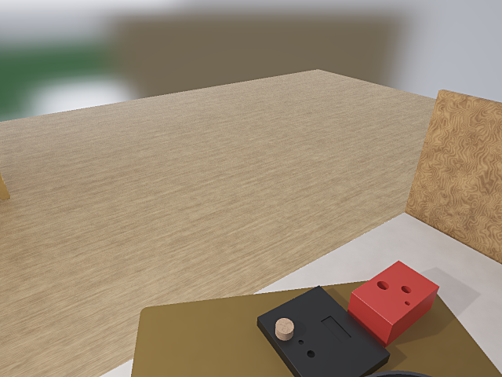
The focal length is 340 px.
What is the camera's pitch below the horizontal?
31 degrees
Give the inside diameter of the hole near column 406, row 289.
0.7 inches
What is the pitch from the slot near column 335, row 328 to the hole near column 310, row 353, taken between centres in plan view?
2.8 inches
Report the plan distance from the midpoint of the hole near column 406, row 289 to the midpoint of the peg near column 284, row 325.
9.4 inches
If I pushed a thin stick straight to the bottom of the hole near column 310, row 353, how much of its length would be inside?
0.3 inches
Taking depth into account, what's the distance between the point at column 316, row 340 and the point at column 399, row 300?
6.6 inches
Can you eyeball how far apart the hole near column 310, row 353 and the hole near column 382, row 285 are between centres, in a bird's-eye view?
7.4 inches
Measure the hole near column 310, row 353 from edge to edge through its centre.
0.5 inches
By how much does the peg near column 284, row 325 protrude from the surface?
0.7 inches
